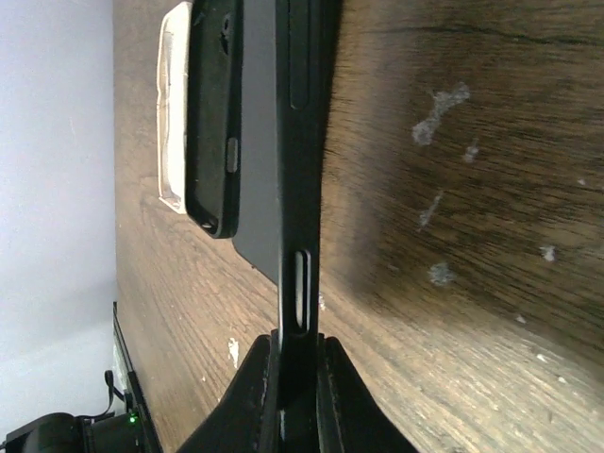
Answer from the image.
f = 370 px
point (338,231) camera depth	5.9 inches
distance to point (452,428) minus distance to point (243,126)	-3.5 inches
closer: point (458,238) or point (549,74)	point (549,74)
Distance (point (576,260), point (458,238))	1.2 inches
